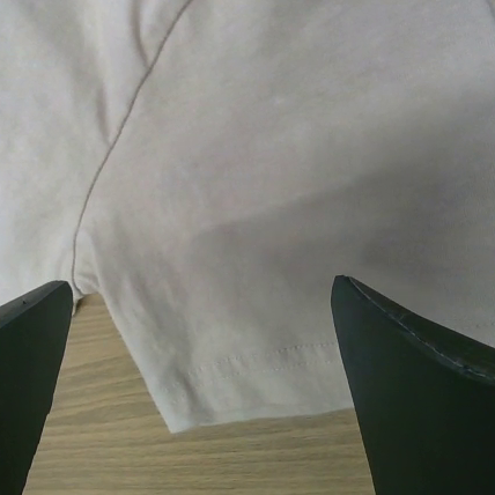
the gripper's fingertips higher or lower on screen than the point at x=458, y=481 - higher
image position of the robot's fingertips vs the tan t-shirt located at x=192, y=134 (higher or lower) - lower
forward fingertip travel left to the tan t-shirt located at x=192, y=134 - 6.2 centimetres
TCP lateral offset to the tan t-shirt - 0.4 centimetres left
